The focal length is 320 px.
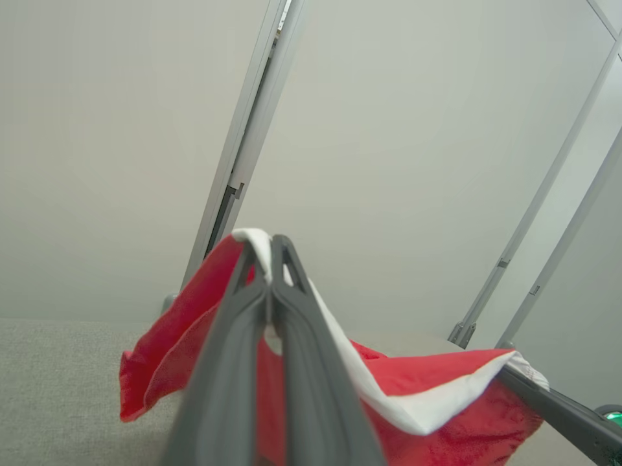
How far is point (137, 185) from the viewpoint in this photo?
0.516 metres

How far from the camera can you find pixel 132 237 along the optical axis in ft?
1.795

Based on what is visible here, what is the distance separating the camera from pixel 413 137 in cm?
77.7

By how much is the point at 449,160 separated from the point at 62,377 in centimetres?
90.2

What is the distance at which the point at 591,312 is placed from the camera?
119.2 cm

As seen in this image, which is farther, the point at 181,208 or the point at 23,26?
the point at 181,208

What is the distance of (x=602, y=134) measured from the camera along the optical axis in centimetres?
108.6

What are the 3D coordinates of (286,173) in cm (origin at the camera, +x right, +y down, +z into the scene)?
(-5.1, -12.4, 65.5)

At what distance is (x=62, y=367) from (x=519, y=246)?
1300mm

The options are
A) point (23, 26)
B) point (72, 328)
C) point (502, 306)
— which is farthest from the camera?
point (502, 306)

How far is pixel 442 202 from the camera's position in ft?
3.032

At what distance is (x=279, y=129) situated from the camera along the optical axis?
0.609 metres

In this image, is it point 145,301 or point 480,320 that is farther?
point 480,320

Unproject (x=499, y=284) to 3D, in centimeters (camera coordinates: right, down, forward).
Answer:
(67.2, 18.3, 120.3)

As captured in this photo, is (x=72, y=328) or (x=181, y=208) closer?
(x=72, y=328)

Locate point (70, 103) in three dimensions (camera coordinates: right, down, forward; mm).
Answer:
(-358, -193, 423)

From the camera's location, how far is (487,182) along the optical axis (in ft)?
3.222

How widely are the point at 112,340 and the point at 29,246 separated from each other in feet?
1.022

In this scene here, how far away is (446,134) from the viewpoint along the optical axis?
32.48 inches

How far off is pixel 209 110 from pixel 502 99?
0.771m

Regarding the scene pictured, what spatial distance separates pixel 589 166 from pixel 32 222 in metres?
1.537

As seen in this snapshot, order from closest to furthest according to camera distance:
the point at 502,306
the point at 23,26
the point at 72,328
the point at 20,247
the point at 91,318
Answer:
the point at 72,328 → the point at 23,26 → the point at 20,247 → the point at 91,318 → the point at 502,306

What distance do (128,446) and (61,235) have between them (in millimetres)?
421
